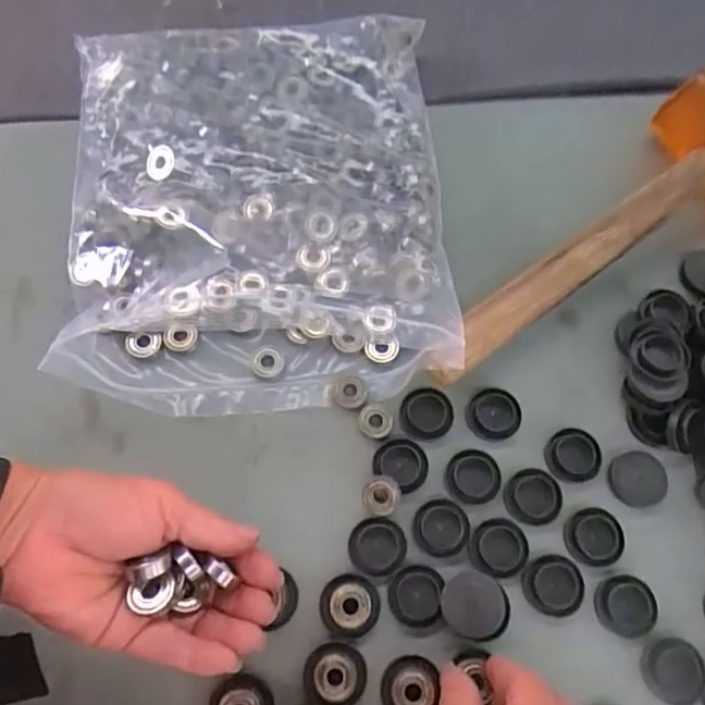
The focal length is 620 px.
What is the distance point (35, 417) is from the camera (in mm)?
380

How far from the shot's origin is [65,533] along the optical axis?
269mm

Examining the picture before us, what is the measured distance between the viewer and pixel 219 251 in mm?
378

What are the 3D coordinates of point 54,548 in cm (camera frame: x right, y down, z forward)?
(-12.6, 8.3, 26.6)

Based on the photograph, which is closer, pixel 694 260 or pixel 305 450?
pixel 305 450

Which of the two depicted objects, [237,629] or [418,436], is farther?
[418,436]

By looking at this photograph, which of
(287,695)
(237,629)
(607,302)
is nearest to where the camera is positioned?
(237,629)

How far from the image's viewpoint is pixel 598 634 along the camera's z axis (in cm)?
33.6

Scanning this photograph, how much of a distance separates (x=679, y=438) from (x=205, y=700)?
300 mm

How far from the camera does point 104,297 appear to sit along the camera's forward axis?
1.226ft

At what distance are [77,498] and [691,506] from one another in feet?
1.101

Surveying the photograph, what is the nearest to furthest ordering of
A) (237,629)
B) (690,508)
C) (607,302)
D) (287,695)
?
1. (237,629)
2. (287,695)
3. (690,508)
4. (607,302)

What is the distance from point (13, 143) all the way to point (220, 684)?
39.0cm

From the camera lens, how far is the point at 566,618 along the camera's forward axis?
33.9 cm

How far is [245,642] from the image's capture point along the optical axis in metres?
0.285

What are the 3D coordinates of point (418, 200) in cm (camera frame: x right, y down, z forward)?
(4.1, -9.5, 38.5)

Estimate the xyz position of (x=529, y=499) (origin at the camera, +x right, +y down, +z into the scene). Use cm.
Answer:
(10.4, 8.6, 36.0)

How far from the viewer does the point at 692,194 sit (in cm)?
40.0

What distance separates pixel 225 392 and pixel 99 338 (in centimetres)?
8.5

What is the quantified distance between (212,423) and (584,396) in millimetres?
233

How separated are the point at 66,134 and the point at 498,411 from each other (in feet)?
1.154

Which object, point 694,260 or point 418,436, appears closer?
point 418,436

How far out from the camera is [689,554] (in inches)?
13.96
